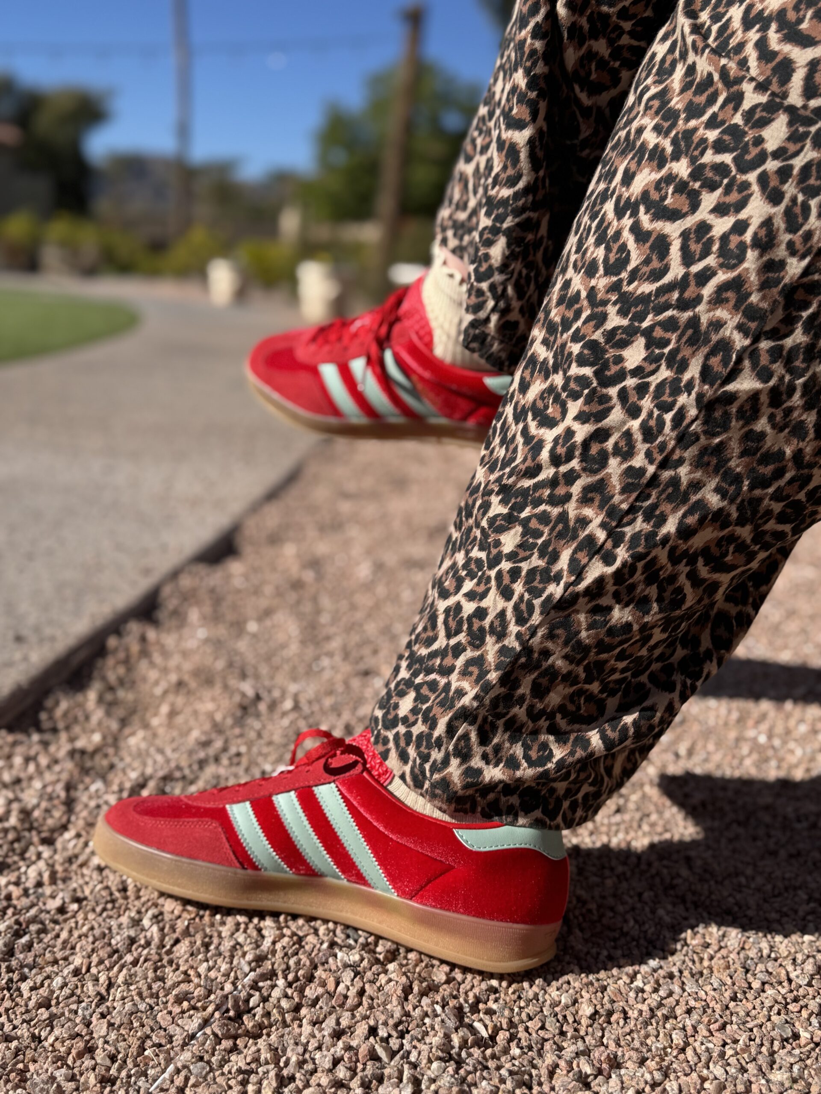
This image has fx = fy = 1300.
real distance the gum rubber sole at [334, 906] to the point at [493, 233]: 388 millimetres
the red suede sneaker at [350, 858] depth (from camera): 714 millimetres
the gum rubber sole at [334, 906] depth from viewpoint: 732 millimetres
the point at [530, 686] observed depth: 650 millimetres
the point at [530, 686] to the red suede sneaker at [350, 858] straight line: 152 millimetres
